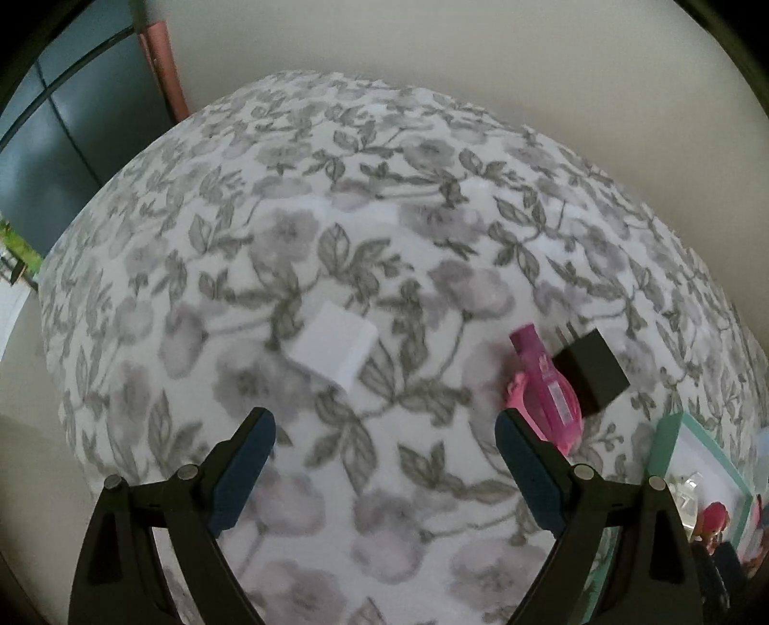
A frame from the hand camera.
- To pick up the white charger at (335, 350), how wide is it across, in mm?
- 42 mm or so.
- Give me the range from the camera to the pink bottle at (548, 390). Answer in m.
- Roughly 0.156 m from the viewpoint.
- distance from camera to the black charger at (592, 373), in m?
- Approximately 0.158 m.
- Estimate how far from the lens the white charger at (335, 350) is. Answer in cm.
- About 16.8 cm from the camera.
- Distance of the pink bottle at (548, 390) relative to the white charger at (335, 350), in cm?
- roughly 13.0 cm
